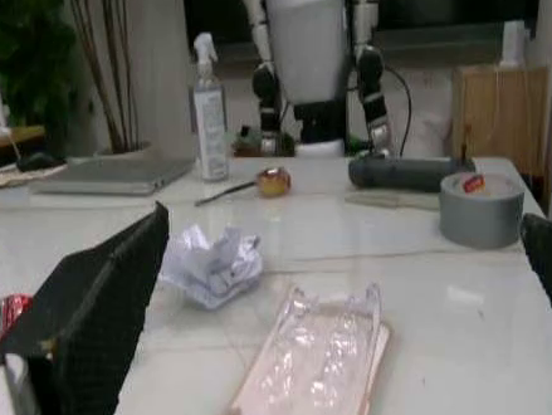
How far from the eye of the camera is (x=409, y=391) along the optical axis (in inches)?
12.26

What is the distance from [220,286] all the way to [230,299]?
2.0 cm

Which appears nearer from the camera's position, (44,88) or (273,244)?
(273,244)

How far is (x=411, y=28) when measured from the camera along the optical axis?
2.119 meters

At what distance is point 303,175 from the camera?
818mm

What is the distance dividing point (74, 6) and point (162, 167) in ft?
6.907

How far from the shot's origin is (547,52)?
6.348 ft

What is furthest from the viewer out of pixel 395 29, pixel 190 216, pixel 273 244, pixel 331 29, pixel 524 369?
pixel 395 29

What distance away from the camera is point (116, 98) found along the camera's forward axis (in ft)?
9.269

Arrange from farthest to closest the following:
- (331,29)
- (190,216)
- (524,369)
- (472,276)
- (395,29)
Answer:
(395,29) > (331,29) > (190,216) > (472,276) > (524,369)

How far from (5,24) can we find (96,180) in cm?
230.8

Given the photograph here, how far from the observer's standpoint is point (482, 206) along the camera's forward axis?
0.480 meters

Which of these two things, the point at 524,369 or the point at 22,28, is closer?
the point at 524,369

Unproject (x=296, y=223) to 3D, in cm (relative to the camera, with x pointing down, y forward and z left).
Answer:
(1.9, 61.9, -3.1)

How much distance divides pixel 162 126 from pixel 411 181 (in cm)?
249.5

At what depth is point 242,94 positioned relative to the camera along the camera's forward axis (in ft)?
8.736

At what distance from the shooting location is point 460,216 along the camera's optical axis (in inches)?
19.62

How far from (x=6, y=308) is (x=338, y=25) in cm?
80.0

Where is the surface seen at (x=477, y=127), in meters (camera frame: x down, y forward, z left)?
(-0.298, 1.971, -1.006)

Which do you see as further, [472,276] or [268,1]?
[268,1]

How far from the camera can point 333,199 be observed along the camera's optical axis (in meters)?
0.689

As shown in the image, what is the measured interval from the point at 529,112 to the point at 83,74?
9.578 ft

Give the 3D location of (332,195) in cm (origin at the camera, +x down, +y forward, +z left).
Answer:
(-1.5, 70.6, -9.9)
